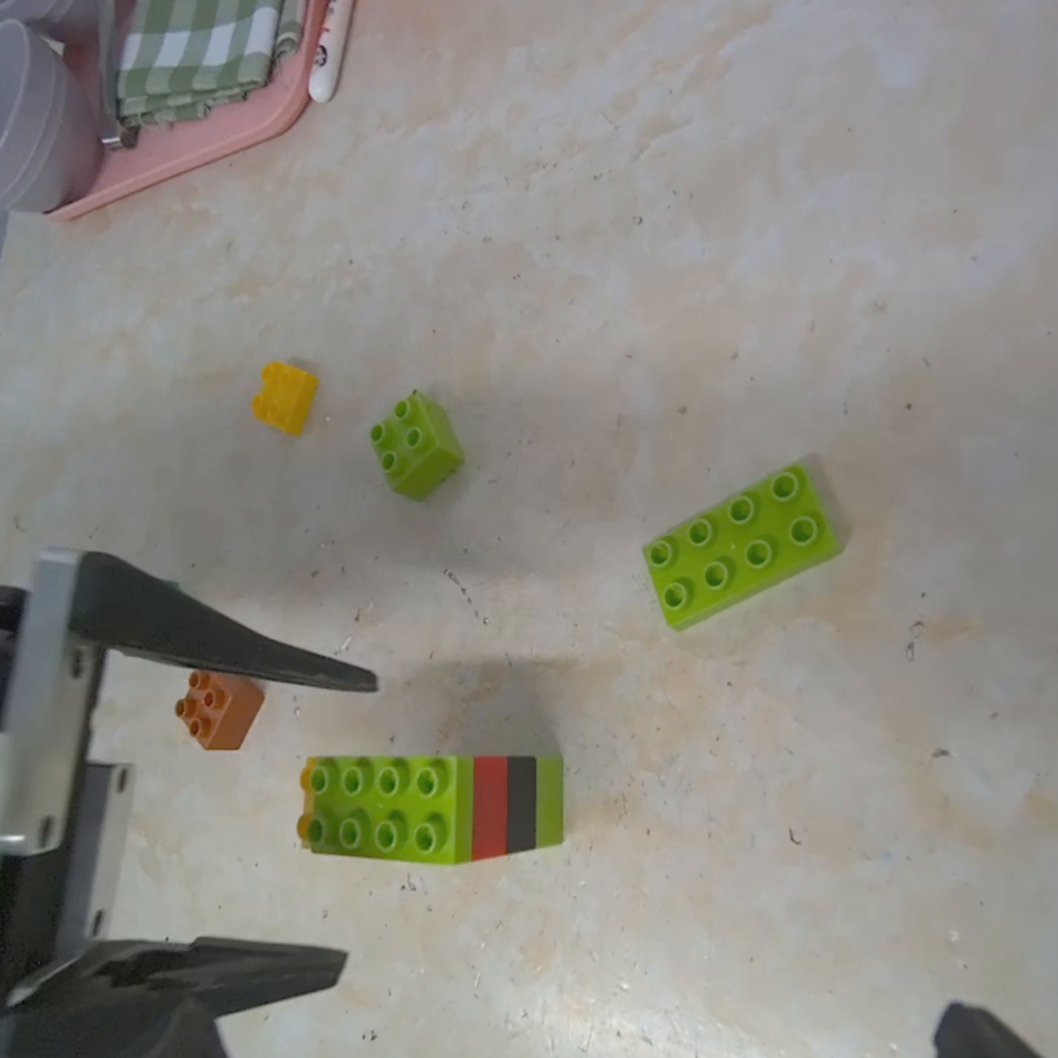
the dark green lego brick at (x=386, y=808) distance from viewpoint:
24 cm.
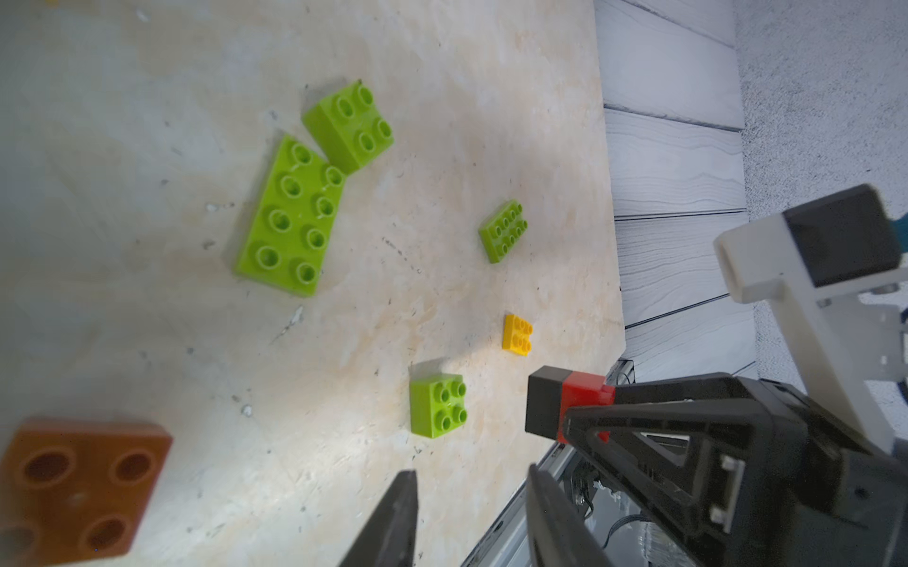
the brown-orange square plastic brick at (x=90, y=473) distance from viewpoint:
9 cm.
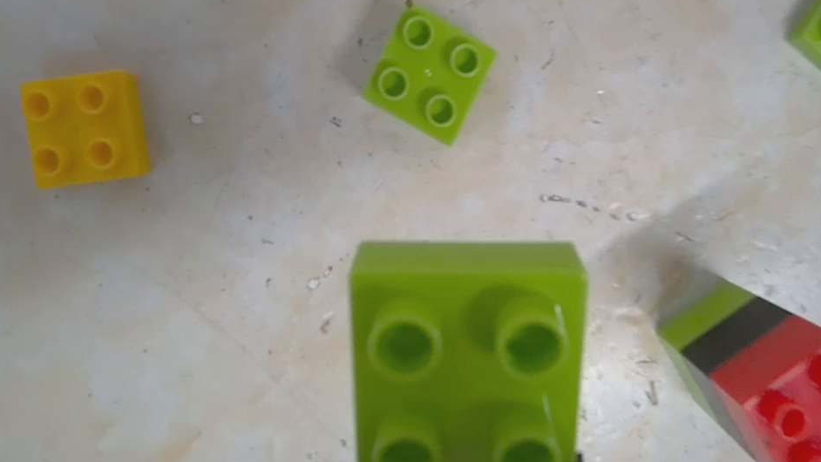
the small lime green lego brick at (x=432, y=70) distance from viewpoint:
18 cm.
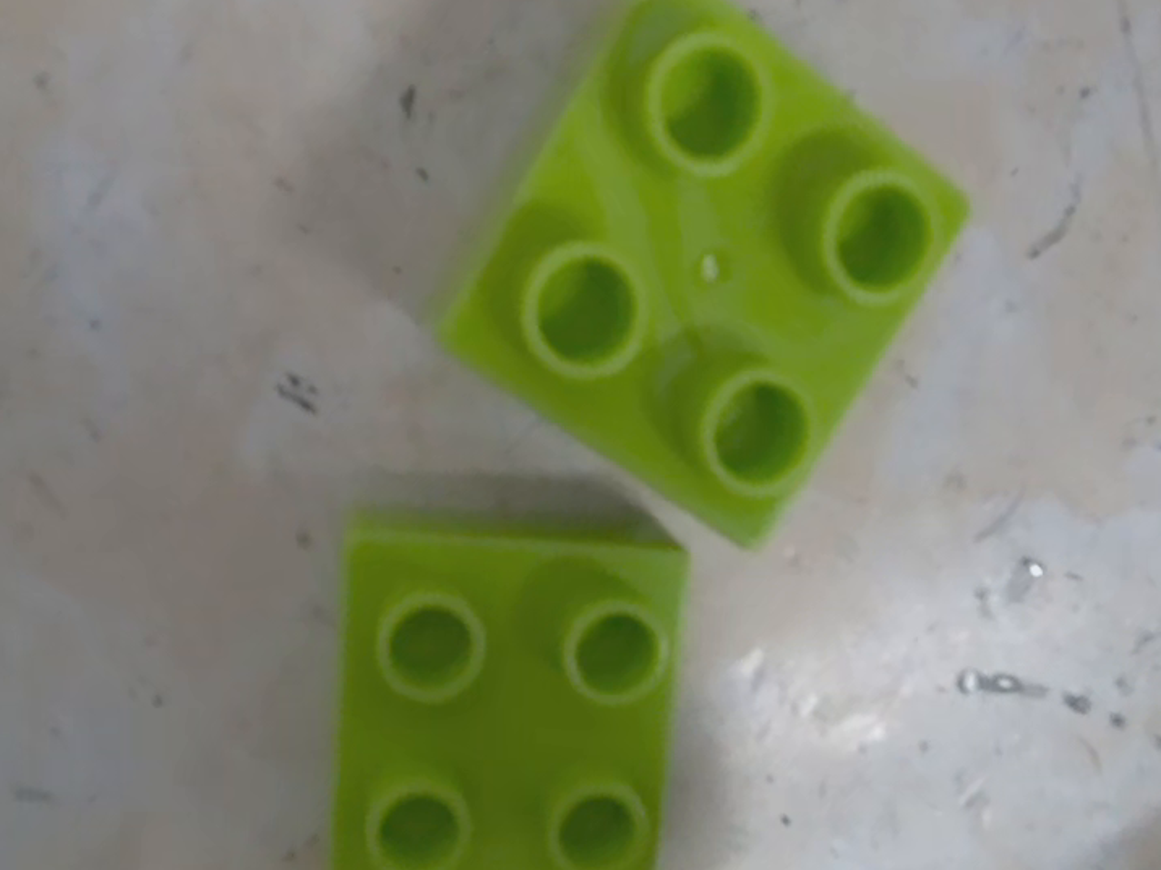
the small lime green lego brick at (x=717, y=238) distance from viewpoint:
8 cm.
